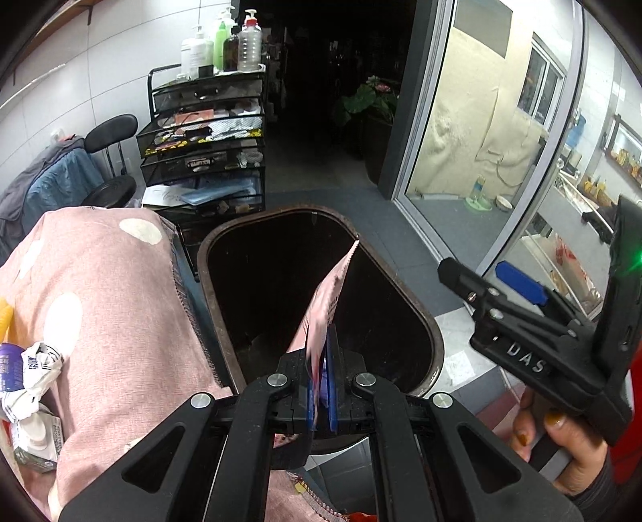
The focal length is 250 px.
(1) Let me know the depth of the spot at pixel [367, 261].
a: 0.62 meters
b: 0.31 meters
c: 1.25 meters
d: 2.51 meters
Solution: b
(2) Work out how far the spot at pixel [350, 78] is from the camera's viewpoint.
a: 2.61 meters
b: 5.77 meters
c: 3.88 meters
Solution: a
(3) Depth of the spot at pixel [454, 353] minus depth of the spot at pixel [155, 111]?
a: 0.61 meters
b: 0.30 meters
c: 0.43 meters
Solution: c
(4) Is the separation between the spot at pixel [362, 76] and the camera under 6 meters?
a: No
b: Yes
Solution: b
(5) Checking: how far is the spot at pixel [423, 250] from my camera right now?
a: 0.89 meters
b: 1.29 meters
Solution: b
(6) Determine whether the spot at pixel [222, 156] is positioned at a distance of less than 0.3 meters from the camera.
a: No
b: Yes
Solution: a
